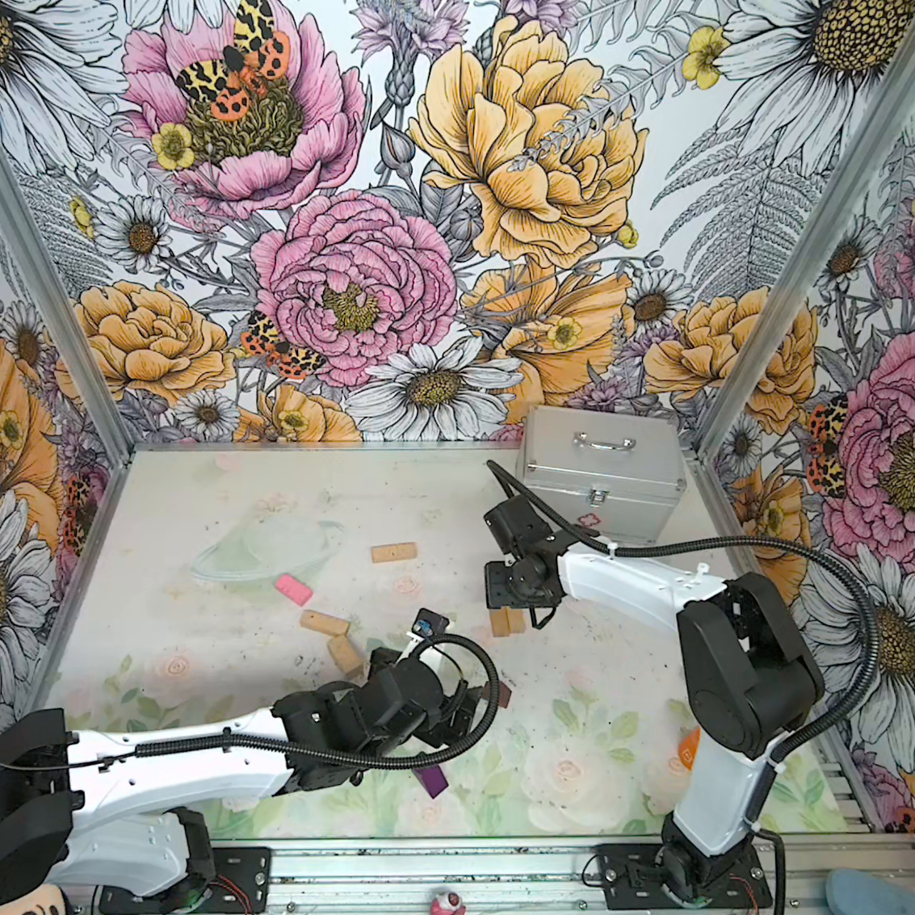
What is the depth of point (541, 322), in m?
1.06
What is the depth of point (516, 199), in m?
0.91
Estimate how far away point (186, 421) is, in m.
1.23
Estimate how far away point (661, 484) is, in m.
0.97
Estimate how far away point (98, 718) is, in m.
0.89
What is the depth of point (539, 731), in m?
0.88
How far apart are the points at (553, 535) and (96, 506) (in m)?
0.90
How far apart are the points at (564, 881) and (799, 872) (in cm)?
30.5
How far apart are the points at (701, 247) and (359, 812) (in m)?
0.98
